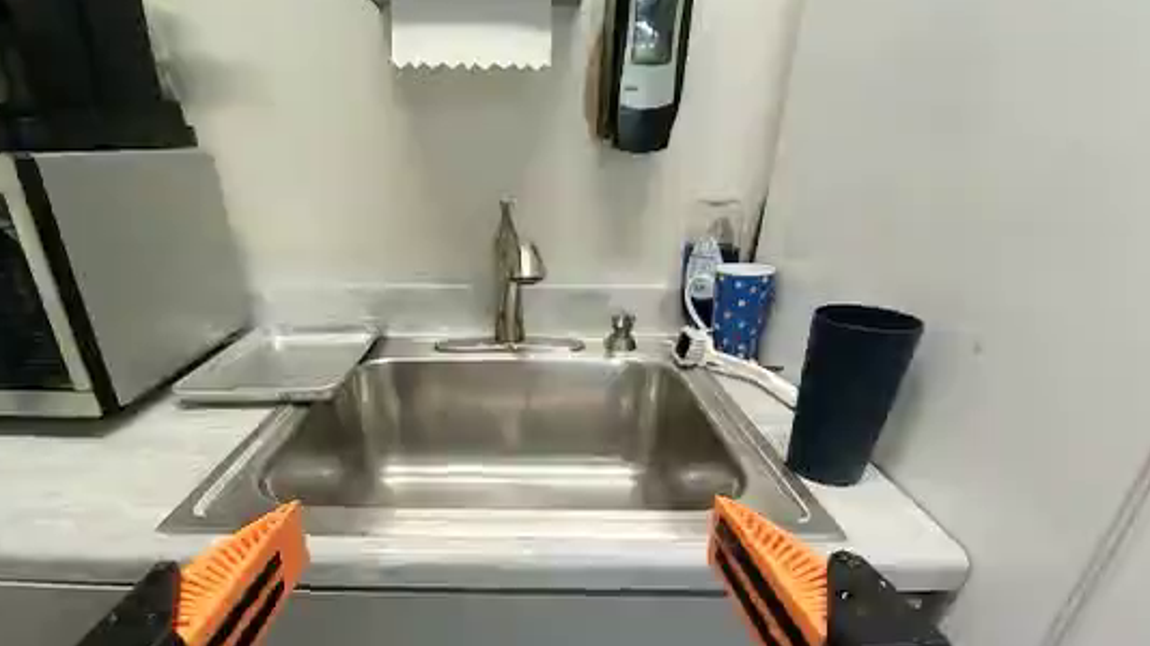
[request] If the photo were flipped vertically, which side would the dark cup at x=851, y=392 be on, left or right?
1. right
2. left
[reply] 1
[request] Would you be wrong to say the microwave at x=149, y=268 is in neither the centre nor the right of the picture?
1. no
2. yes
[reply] 1
